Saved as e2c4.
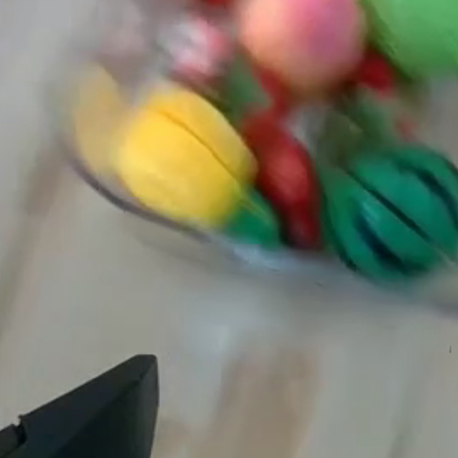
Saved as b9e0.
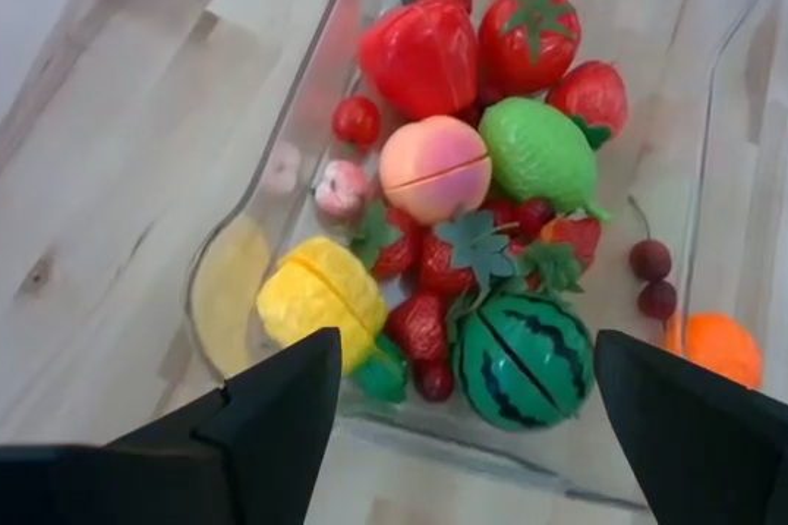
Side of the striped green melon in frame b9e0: right.
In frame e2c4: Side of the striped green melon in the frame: right.
